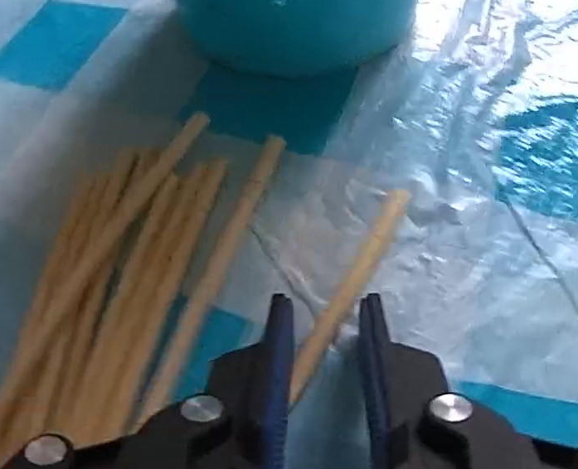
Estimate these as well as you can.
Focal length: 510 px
Along the camera's viewing axis, the glossy blue-checked plastic tablecloth at <560, 62> is 178 mm out.
A straight line from the point at <225, 323> to the glossy blue-checked plastic tablecloth at <560, 62> would be 163 mm long.
Measured from the camera, the point at <352, 23> is 164 mm away.
Going straight from the point at <429, 124> to the point at <55, 12> covers 185 mm.
